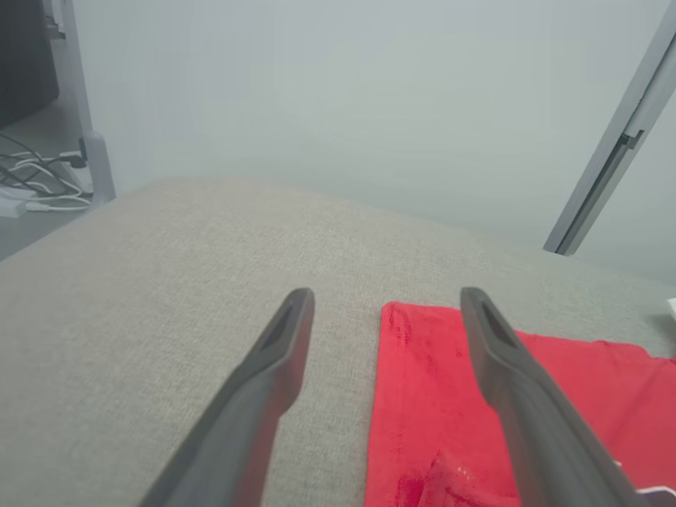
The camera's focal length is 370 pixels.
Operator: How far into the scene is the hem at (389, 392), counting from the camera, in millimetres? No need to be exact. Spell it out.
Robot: two hundred nine millimetres
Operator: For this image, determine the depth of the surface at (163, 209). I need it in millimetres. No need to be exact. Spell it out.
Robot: three hundred sixty-nine millimetres
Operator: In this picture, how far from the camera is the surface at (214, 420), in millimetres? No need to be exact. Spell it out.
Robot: sixty-eight millimetres
